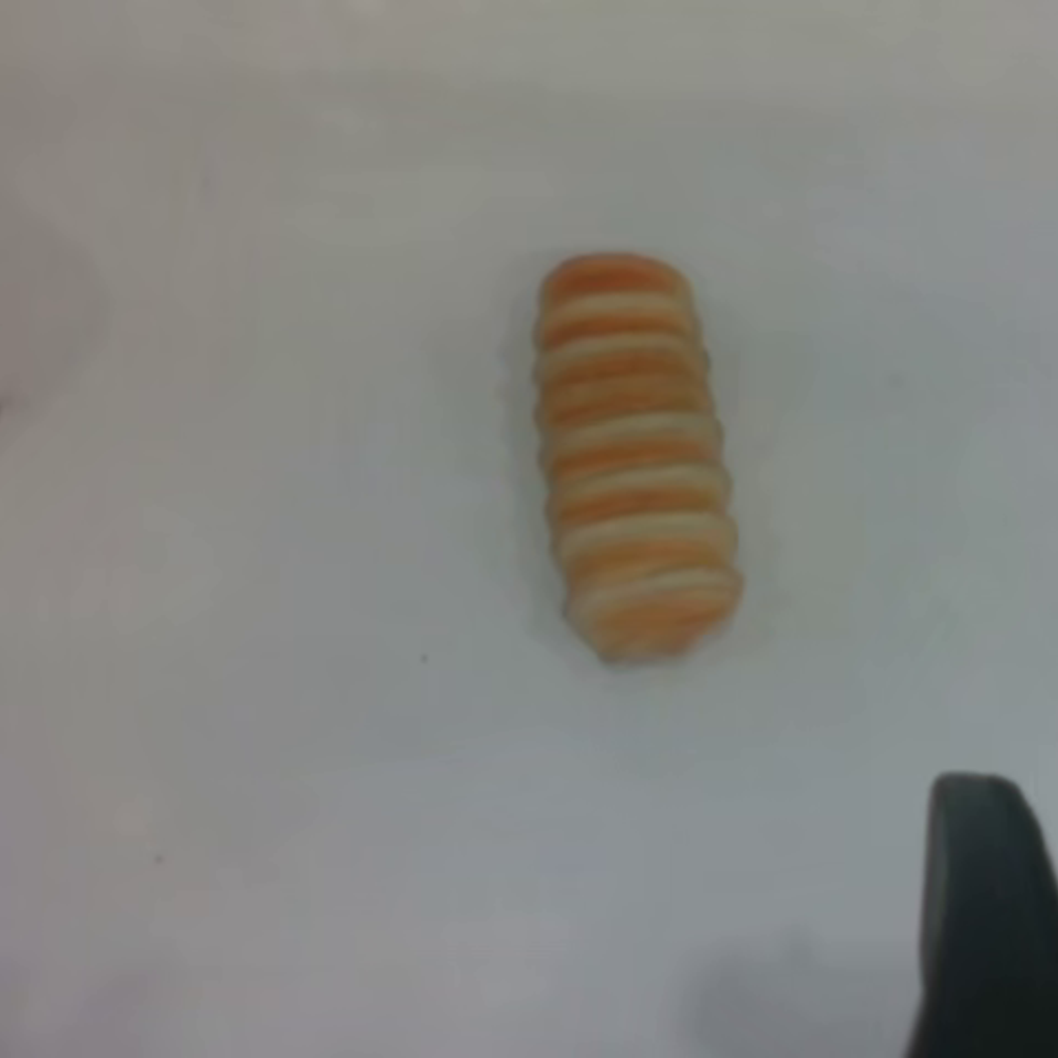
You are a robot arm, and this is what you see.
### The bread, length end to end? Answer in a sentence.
It comes to about 142mm.

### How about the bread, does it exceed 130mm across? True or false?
False

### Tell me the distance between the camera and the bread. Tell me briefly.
Approximately 442mm.

